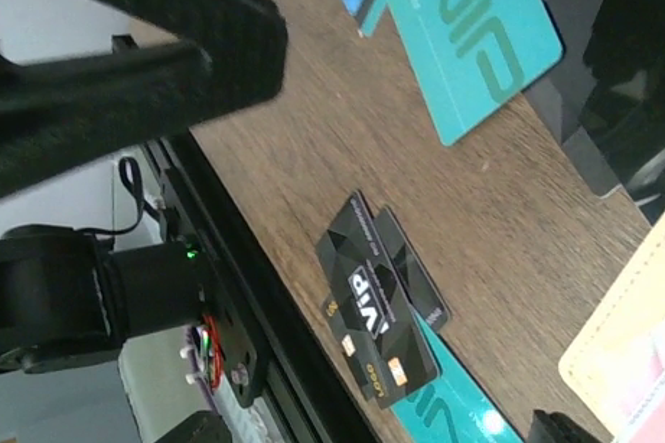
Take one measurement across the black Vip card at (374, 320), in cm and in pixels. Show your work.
True size ≈ 8.5 cm
Opposite edges: (331, 223), (407, 395)
Size in pixels = √((407 - 331)² + (395 - 223)²) = 188 px
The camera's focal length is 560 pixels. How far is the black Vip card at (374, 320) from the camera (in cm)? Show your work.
Distance = focal length × true size / size in pixels = 560 × 8.5 / 188 = 25.3 cm
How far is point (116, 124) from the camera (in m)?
0.10
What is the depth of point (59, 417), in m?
3.24
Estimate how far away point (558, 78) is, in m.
0.15
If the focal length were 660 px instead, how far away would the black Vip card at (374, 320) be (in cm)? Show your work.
Distance = focal length × true size / size in pixels = 660 × 8.5 / 188 = 29.8 cm
